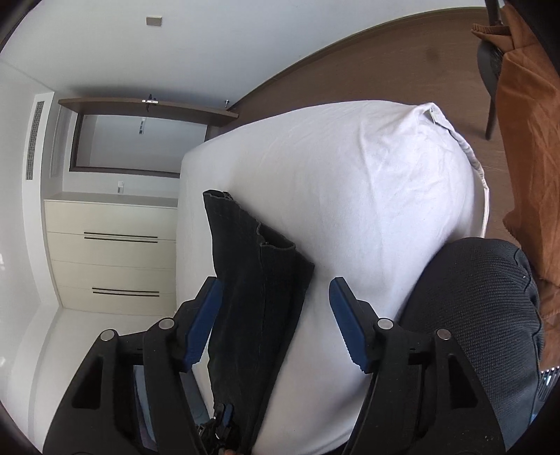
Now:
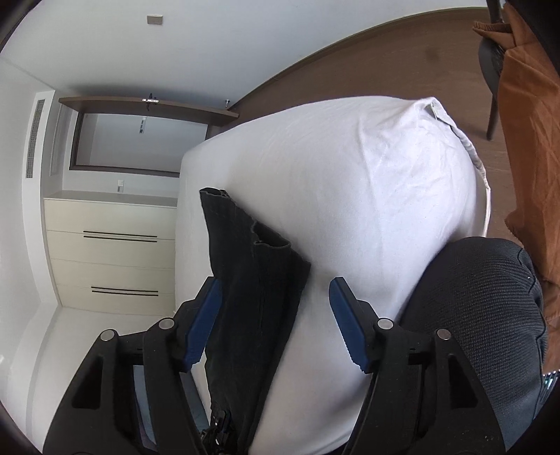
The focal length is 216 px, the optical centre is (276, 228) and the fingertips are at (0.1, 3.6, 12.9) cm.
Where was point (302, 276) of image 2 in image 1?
[306, 277]
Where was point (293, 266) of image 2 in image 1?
[297, 267]
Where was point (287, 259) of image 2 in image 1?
[292, 260]
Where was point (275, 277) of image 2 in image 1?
[278, 278]
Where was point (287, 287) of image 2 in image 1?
[290, 287]
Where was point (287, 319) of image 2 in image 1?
[291, 319]
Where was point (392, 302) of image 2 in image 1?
[391, 302]
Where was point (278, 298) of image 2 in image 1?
[281, 299]
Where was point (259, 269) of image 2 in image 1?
[263, 270]
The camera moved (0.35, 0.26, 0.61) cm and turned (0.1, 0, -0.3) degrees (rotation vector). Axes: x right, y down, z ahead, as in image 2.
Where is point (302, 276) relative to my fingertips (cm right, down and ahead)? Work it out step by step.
Match in image 1: (306, 277)
Lens distortion: small
Without the rotation = (306, 277) rotated by (-0.1, 0, 0.3) degrees = (306, 278)
Disparity in x = 306 − 302 = 4 px, too small to triangulate
Estimated depth ≈ 21.3 cm
Right of the camera ≈ 2.7 cm
Down from the camera ≈ 4.8 cm
Offset = (right, down, depth) − fingertips = (2.7, 4.8, 21.3) − (0.1, 3.6, 12.9) = (2.6, 1.2, 8.4) cm
Is that point where the fingertips would close? no
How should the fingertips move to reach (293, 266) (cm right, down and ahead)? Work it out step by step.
Match in image 1: (297, 267)
Lens distortion: small
Without the rotation = (297, 267) rotated by (-0.1, 0, 0.3) degrees = (297, 267)
Disparity in x = 297 − 293 = 4 px, too small to triangulate
Estimated depth ≈ 21.6 cm
Right of the camera = (x − centre x) × depth ÷ focal length = (293 − 276) × 21.6 ÷ 216 = 1.7 cm
Down from the camera = (y − centre y) × depth ÷ focal length = (266 − 228) × 21.6 ÷ 216 = 3.8 cm
Offset = (right, down, depth) − fingertips = (1.7, 3.8, 21.6) − (0.1, 3.6, 12.9) = (1.6, 0.2, 8.7) cm
Is that point where the fingertips would close? no
